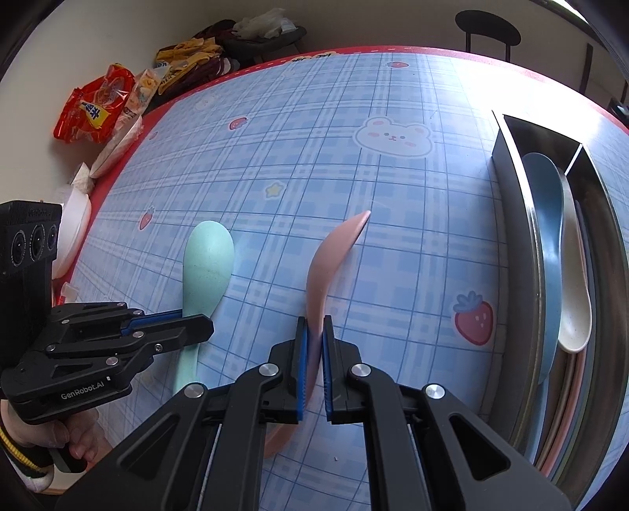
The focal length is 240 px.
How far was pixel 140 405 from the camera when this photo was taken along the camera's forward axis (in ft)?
0.465

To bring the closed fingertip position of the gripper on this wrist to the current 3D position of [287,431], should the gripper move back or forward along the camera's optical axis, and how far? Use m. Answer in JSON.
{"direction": "back", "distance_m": 0.022}

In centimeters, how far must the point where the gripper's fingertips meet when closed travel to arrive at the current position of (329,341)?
3.0

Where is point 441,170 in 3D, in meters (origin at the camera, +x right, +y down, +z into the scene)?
(0.092, -0.065, 0.147)

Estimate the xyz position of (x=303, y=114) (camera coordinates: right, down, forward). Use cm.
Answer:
(-1.0, -15.3, 21.8)

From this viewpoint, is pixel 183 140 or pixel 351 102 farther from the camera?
pixel 183 140

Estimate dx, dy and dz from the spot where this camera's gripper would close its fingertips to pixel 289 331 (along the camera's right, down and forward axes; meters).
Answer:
(-0.015, 0.004, 0.006)

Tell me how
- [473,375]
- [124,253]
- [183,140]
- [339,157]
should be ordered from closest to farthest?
[473,375]
[339,157]
[124,253]
[183,140]

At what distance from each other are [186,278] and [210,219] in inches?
2.75

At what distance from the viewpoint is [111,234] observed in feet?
0.854

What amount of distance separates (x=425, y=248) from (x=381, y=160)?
78 millimetres

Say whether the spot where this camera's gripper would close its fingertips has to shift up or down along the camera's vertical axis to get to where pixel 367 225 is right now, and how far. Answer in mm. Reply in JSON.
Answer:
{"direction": "up", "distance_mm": 59}

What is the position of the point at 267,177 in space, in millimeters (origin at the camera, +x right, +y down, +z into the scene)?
(-38, -70, 191)

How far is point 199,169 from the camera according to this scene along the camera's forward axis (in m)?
0.234

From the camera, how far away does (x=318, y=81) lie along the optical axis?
0.245 m

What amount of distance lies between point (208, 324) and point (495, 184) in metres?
0.217

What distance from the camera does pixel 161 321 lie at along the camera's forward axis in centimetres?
12.1

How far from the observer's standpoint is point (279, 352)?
0.096m

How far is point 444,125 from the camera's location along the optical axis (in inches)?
6.43

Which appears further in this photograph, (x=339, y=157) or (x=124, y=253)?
(x=124, y=253)

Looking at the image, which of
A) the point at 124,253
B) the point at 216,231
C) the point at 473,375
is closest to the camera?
the point at 473,375

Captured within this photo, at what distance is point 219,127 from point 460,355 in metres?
0.342

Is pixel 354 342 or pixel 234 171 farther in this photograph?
pixel 234 171

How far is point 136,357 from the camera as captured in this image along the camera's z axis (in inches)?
3.61

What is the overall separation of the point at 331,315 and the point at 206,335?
0.079 meters

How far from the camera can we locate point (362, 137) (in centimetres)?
18.0

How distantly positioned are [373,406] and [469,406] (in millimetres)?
76
